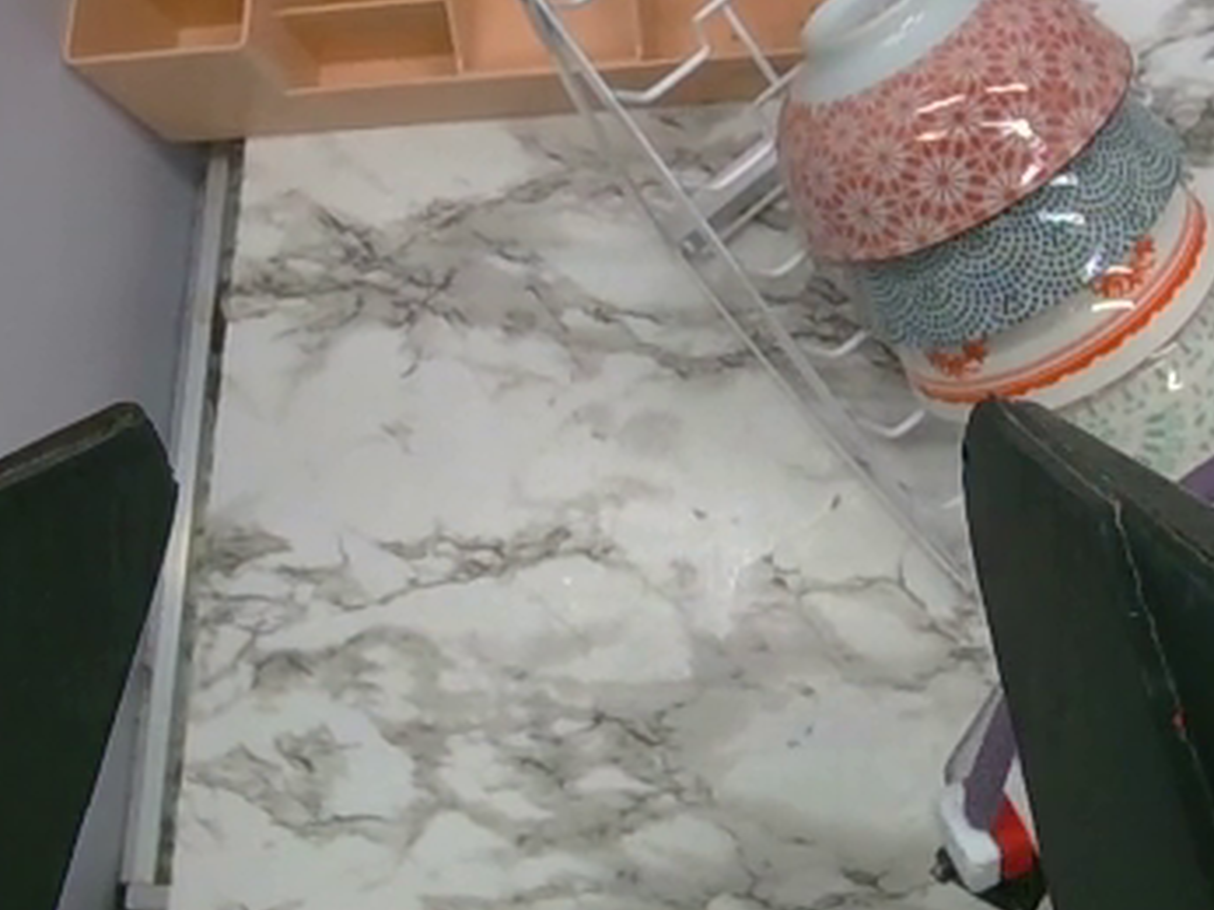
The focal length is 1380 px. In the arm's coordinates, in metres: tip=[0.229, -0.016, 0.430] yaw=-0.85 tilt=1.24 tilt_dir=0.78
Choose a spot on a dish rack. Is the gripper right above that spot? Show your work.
Dish rack: pixel (802, 320)
Where the gripper would land: (792, 679)
Gap right in the picture ≈ 0.012 m
Gap up in the picture ≈ 0.145 m
Picture right, in the arm's axes = (cos(yaw), sin(yaw)) = (cos(-0.85), sin(-0.85)) = (0.660, -0.751)
Picture up, in the arm's axes = (-sin(yaw), cos(yaw)) = (0.751, 0.660)
Move = gap right × picture right + gap up × picture up = 0.012 × (0.660, -0.751) + 0.145 × (0.751, 0.660) = (0.117, 0.087) m
New position = tip + move = (0.229, -0.016) + (0.117, 0.087) = (0.346, 0.071) m
Length of the move = √(0.117² + 0.087²) = 0.146 m
Lined up (within 0.02 m)? 0.146 ≥ 0.02, so no
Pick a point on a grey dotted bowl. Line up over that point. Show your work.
Grey dotted bowl: pixel (1012, 267)
Where the gripper would land: (792, 679)
Gap right in the picture ≈ 0.079 m
Gap up in the picture ≈ 0.102 m
Picture right, in the arm's axes = (cos(yaw), sin(yaw)) = (cos(-0.85), sin(-0.85)) = (0.660, -0.751)
Picture up, in the arm's axes = (-sin(yaw), cos(yaw)) = (0.751, 0.660)
Move = gap right × picture right + gap up × picture up = 0.079 × (0.660, -0.751) + 0.102 × (0.751, 0.660) = (0.129, 0.008) m
New position = tip + move = (0.229, -0.016) + (0.129, 0.008) = (0.358, -0.008) m
Length of the move = √(0.129² + 0.008²) = 0.129 m
Already lined up (within 0.02 m)? 0.129 ≥ 0.02, so no
